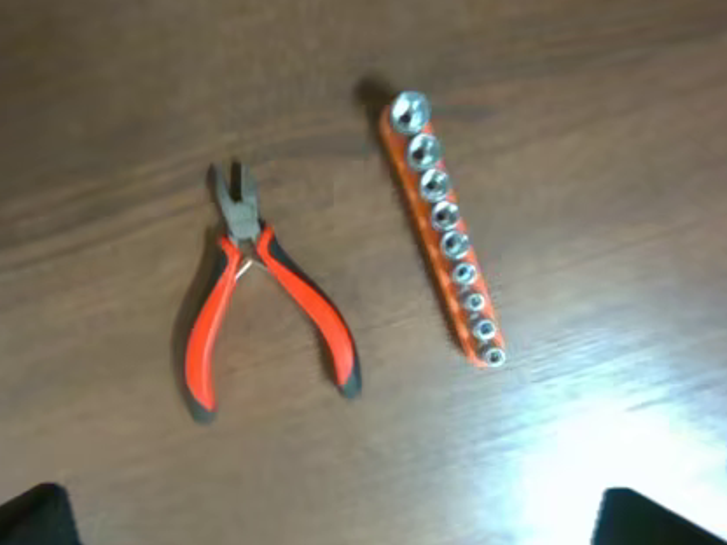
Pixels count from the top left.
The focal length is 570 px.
1. Q: lateral offset of the pliers from the end effector's fingertips. Tell me briefly.
Roughly 0.034 meters to the left.
2. How far must I translate sideways so my jaws align with the orange socket rail? Tell me briefly.
Close to 0.066 meters to the right.
3. What distance along the pointing axis separates the jaws from the orange socket rail? Tell me briefly.
0.146 meters.
4. Given the gripper's current pointing direction, how far ahead of the fingertips is the pliers? Tell me briefly.
It's 0.161 meters.
